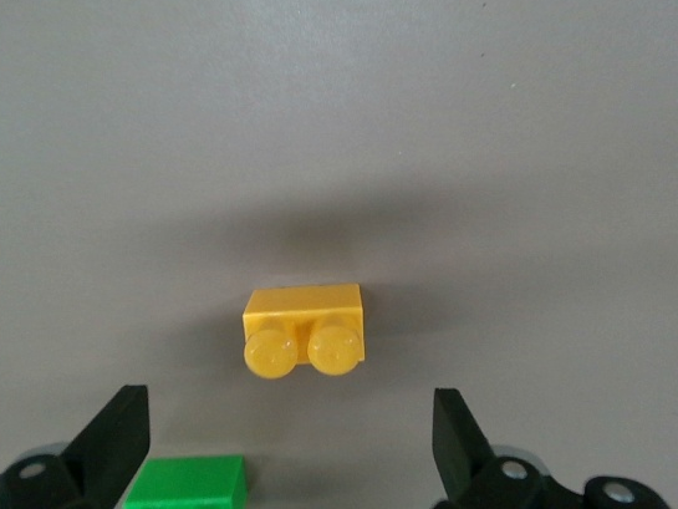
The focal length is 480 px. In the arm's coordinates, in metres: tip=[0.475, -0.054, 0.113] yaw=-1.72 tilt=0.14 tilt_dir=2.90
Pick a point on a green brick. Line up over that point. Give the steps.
Green brick: at (174, 483)
Going straight down, the gripper lands at: (308, 274)
Offset right in the picture: about -0.083 m
Offset up in the picture: about -0.125 m
Picture right, in the arm's axes = (cos(yaw), sin(yaw)) = (cos(-1.72), sin(-1.72)) = (-0.149, -0.989)
Picture up, in the arm's axes = (-sin(yaw), cos(yaw)) = (0.989, -0.149)
Move = offset right * picture right + offset up * picture up = -0.083 * (-0.149, -0.989) + (-0.125) * (0.989, -0.149) = (-0.111, 0.101) m
Target = tip + move = (0.475, -0.054) + (-0.111, 0.101) = (0.364, 0.047) m
Distance to move = sqrt((-0.111)^2 + 0.101^2) = 0.150 m
Lined up before the move (within 0.02 m)? 0.150 >= 0.02, so no
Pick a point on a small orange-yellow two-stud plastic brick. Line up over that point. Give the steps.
Small orange-yellow two-stud plastic brick: at (296, 325)
Going straight down, the gripper lands at: (308, 274)
Offset right in the picture: about -0.006 m
Offset up in the picture: about -0.016 m
Picture right, in the arm's axes = (cos(yaw), sin(yaw)) = (cos(-1.72), sin(-1.72)) = (-0.149, -0.989)
Picture up, in the arm's axes = (-sin(yaw), cos(yaw)) = (0.989, -0.149)
Move = offset right * picture right + offset up * picture up = -0.006 * (-0.149, -0.989) + (-0.016) * (0.989, -0.149) = (-0.015, 0.008) m
Target = tip + move = (0.475, -0.054) + (-0.015, 0.008) = (0.460, -0.046) m
Distance to move = sqrt((-0.015)^2 + 0.008^2) = 0.017 m
Lined up before the move (within 0.02 m)? 0.017 < 0.02, so yes
